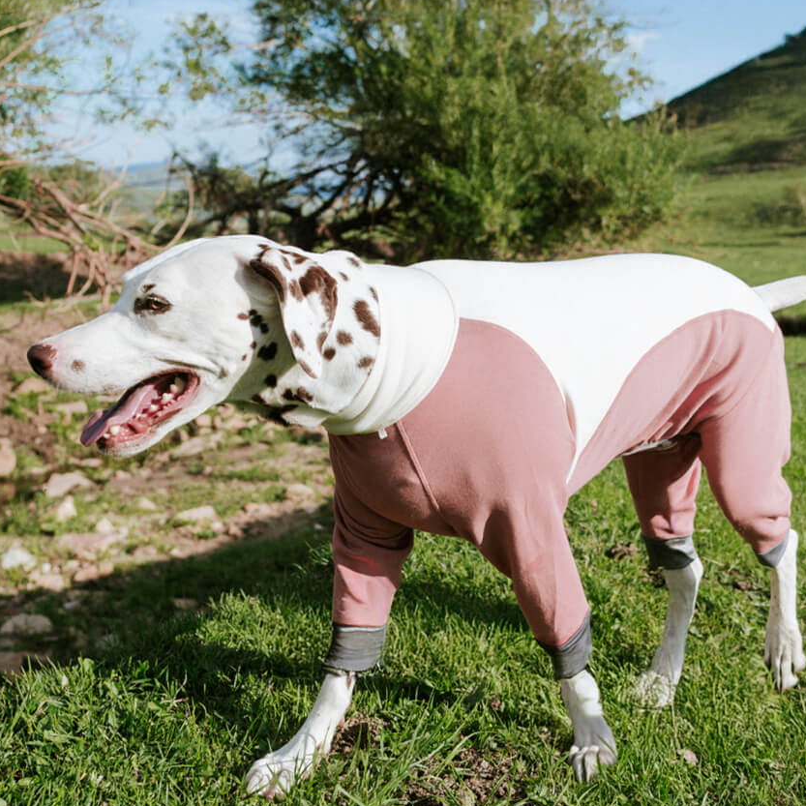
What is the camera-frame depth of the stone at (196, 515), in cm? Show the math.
Edge pixels: (174, 518), (218, 515)
True span parallel to the image plane ≈ 36.3 cm
Span in pixels = sqrt((218 - 174)^2 + (518 - 515)^2) = 44 px
Focal length ≈ 770 px
Distance from the camera = focal length * true span / span in pixels = 770 * 36.3 / 44 = 635.2 cm
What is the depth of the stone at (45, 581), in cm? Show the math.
Edge pixels: (29, 578), (67, 583)
True span parallel to the image plane ≈ 27.1 cm
Span in pixels = sqrt((67 - 29)^2 + (583 - 578)^2) = 38 px
Distance from the camera = focal length * true span / span in pixels = 770 * 27.1 / 38 = 549.1 cm
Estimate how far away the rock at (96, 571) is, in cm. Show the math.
Edge pixels: (73, 576), (114, 566)
True span parallel to the image plane ≈ 30.3 cm
Span in pixels = sqrt((114 - 73)^2 + (576 - 566)^2) = 42 px
Distance from the camera = focal length * true span / span in pixels = 770 * 30.3 / 42 = 555.5 cm
